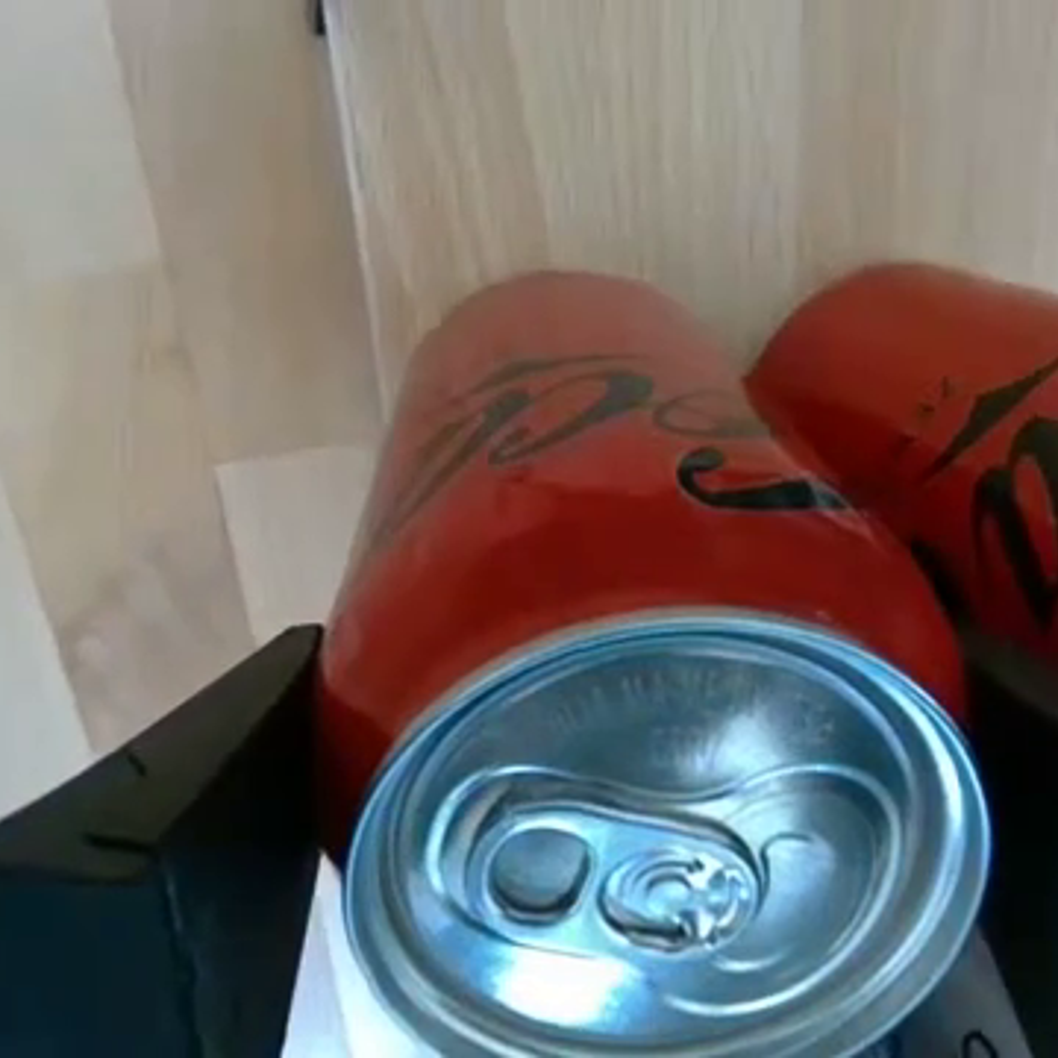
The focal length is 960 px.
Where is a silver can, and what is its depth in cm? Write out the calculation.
Position in the image: (674, 836)
Endpoints: (357, 834), (988, 834)
Apparent size = 988 - 357 = 631 px
Actual size ~ 5.4 cm
Distance from the camera = focal length * actual size / apparent size = 960 * 5.4 / 631 = 8.2 cm
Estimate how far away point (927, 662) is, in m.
0.079
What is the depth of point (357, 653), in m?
0.083
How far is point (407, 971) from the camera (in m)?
0.082
